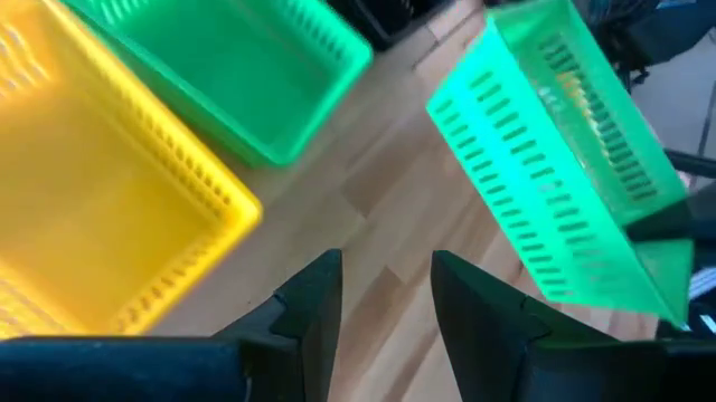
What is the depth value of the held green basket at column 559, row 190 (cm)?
17.2 centimetres.
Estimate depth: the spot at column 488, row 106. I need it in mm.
183 millimetres.
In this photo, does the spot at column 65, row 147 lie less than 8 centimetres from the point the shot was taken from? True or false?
False.
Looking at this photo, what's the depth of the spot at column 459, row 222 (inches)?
15.8 inches.
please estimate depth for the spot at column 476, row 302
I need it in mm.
76 millimetres.
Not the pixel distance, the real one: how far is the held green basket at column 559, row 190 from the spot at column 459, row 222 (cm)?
23.1 centimetres.
